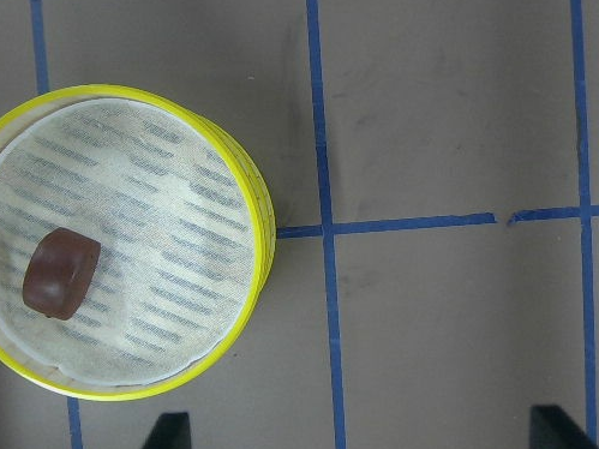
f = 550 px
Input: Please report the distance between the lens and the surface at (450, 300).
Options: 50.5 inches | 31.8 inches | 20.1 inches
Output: 20.1 inches
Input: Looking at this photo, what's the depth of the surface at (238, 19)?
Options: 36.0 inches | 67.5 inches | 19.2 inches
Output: 19.2 inches
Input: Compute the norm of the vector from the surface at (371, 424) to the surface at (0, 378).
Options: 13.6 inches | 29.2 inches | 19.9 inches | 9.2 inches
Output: 13.6 inches
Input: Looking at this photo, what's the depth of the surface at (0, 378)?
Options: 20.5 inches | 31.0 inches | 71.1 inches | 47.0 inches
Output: 20.5 inches
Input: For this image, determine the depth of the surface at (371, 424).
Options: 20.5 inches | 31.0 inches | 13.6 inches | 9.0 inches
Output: 20.5 inches
